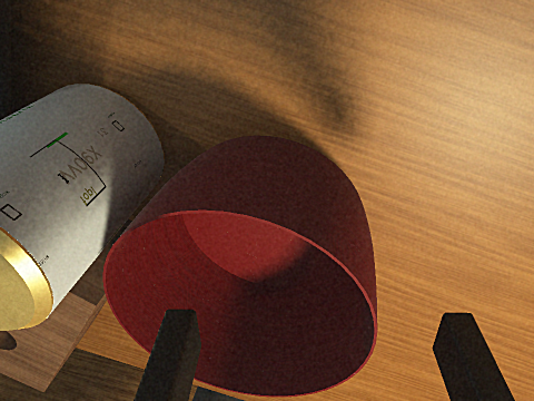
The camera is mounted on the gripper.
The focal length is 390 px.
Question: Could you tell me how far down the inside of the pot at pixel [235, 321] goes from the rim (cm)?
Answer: 7.6

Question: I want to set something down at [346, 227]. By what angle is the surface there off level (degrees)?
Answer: 88

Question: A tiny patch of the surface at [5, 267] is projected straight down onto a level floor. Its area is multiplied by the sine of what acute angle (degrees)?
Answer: 89

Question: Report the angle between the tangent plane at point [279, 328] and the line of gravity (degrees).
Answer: 5

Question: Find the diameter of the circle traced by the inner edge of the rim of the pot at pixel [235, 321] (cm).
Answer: 12.9

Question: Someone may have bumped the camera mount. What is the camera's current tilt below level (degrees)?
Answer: 52

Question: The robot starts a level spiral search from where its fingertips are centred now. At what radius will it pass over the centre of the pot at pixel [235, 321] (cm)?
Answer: 5.7

